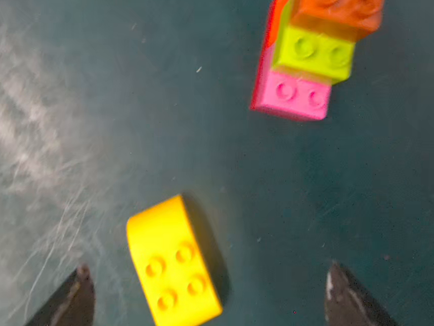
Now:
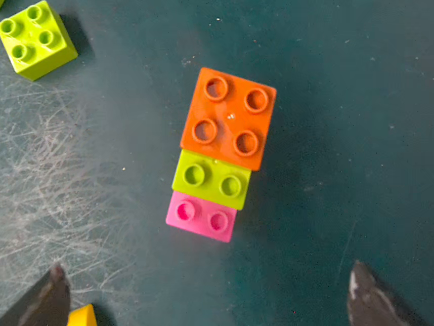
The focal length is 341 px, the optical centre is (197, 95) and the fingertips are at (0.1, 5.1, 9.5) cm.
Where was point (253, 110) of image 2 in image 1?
out of view
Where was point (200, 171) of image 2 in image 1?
[309, 43]
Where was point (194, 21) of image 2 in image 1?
out of view
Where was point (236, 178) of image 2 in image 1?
[343, 48]
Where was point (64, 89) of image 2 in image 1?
out of view
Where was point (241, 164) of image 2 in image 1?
[359, 25]
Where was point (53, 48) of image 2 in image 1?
out of view
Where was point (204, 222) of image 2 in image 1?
[302, 100]
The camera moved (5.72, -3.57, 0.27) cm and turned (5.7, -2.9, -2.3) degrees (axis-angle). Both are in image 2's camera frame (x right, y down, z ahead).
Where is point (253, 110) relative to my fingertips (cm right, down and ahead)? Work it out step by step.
In image 1: out of view, so can't triangulate
Depth by eye ≈ 13.6 cm
Right of the camera = (x − centre x) × depth / focal length = (253 − 197) × 13.6 / 341 = 2.2 cm
Down from the camera = (y − centre y) × depth / focal length = (110 − 95) × 13.6 / 341 = 0.6 cm
Offset = (right, down, depth) − fingertips = (2.2, 0.6, 13.6) − (0.1, 5.1, 9.5) = (2.1, -4.5, 4.1) cm
Would the fingertips close on that exact spot? no
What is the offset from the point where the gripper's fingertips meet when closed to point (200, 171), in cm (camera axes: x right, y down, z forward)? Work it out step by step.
In image 1: (309, 43)
Lens distortion: small
Without the rotation = (309, 43) rotated by (-5.7, 2.9, 2.3) degrees = (329, 82)
Shift in x = 329 − 200 = 129 px
Pixels from centre = 329 − 197 = 132 px
Depth = (focal length × move right − pixels from centre × move ahead) / shift = (341 × 5.72 − 132 × 0.27) / 129 = (1950.52 − 35.64) / 129 = 1914.88 / 129 = 14.8 cm
Right of the camera ≈ 0.1 cm
Down from the camera ≈ 3.1 cm
Offset = (right, down, depth) − fingertips = (0.1, 3.1, 14.8) − (0.1, 5.1, 9.5) = (0.0, -2.0, 5.3) cm
Would the fingertips close on that exact spot? no
